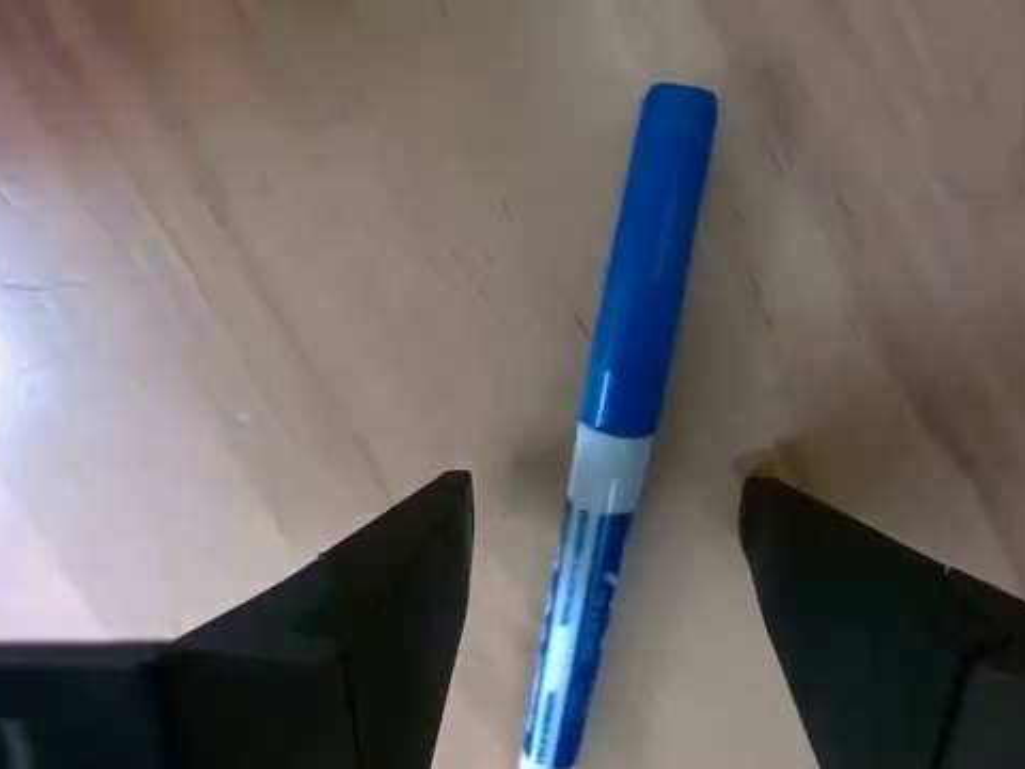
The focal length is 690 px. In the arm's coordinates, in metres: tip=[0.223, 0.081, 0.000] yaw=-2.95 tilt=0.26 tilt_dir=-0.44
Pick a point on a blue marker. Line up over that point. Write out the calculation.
Blue marker: pixel (626, 385)
Going straight down, the gripper lands at: (626, 512)
Error right in the picture ≈ 0.000 m
Error up in the picture ≈ 0.022 m
Picture right, in the arm's axes = (cos(yaw), sin(yaw)) = (cos(-2.95), sin(-2.95)) = (-0.982, -0.190)
Picture up, in the arm's axes = (-sin(yaw), cos(yaw)) = (0.190, -0.982)
Move = error right × picture right + error up × picture up = 0.000 × (-0.982, -0.190) + 0.022 × (0.190, -0.982) = (0.004, -0.022) m
Target = tip + move = (0.223, 0.081) + (0.004, -0.022) = (0.227, 0.059) m
Length of the move = √(0.004² + (-0.022)²) = 0.022 m
Already lined up (within 0.02 m)? 0.022 ≥ 0.02, so no
